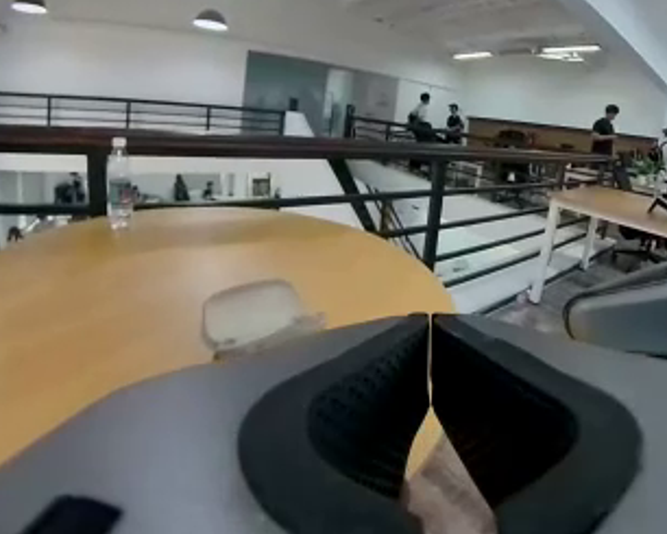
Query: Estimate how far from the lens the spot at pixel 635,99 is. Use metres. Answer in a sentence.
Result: Along the camera's viewing axis, the spot at pixel 635,99 is 3.466 metres out.
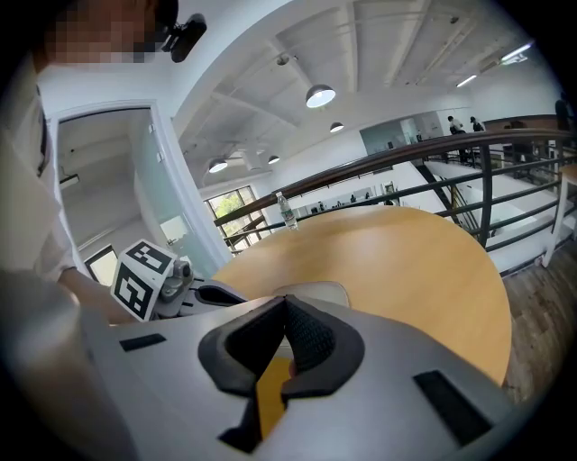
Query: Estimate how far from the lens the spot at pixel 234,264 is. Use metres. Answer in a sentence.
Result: Along the camera's viewing axis, the spot at pixel 234,264 is 0.670 metres out.
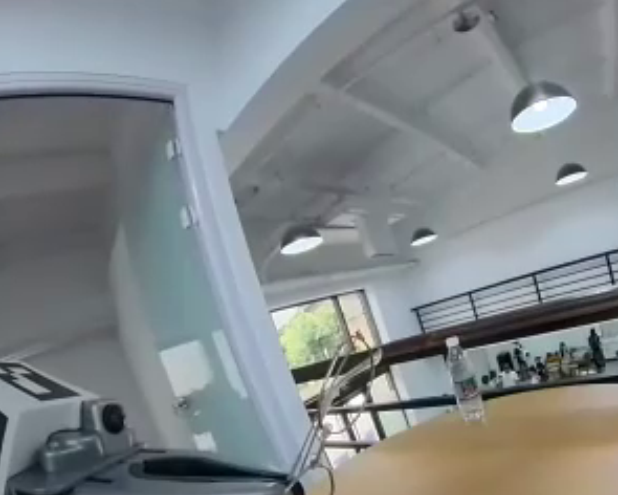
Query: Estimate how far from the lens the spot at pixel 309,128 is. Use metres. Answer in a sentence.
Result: Along the camera's viewing axis, the spot at pixel 309,128 is 4.024 metres out.
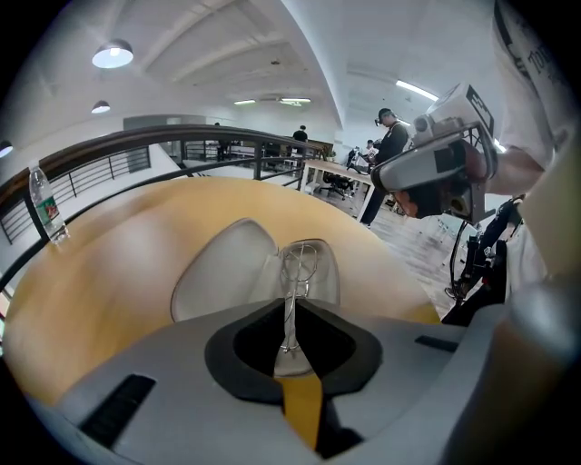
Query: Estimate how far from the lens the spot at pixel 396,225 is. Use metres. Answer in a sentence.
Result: Along the camera's viewing axis, the spot at pixel 396,225 is 2.365 metres out.
